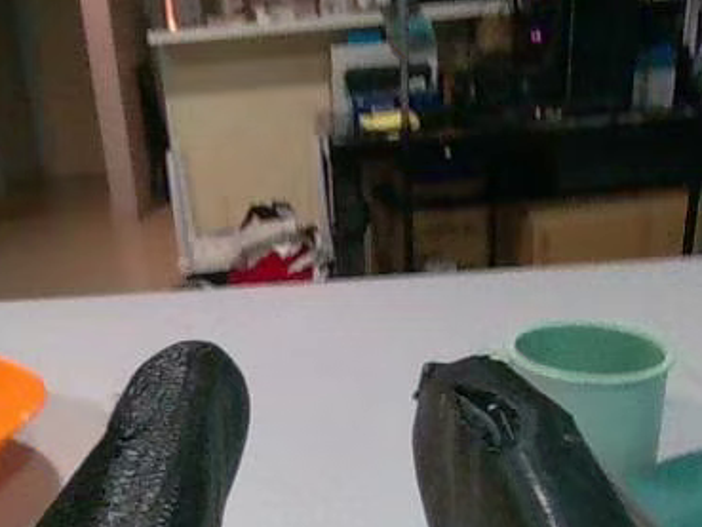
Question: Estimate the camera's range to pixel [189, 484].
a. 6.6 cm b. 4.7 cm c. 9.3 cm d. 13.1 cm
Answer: a. 6.6 cm

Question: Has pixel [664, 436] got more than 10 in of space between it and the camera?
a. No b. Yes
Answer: b. Yes

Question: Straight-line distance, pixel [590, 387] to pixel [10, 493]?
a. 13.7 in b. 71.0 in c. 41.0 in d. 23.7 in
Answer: a. 13.7 in

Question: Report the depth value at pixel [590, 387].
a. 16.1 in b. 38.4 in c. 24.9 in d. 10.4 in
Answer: a. 16.1 in

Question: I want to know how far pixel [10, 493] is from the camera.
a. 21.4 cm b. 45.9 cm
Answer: b. 45.9 cm

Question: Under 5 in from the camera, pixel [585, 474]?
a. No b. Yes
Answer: b. Yes

